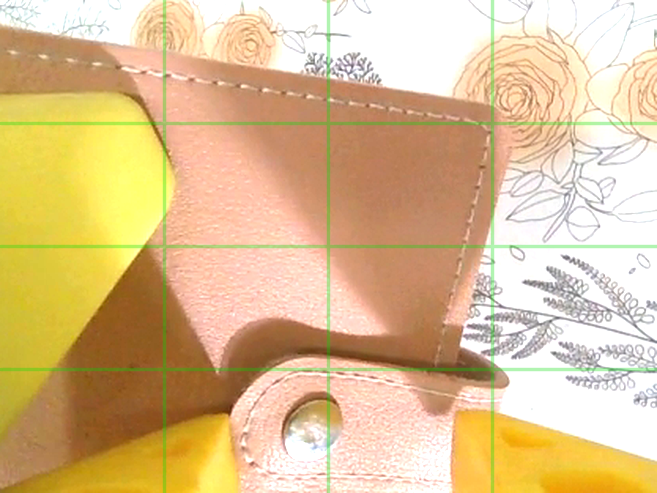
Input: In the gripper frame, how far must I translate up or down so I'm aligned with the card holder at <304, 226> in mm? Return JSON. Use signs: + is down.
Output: {"down_mm": -34}
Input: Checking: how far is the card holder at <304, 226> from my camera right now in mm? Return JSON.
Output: {"answer_mm": 84}
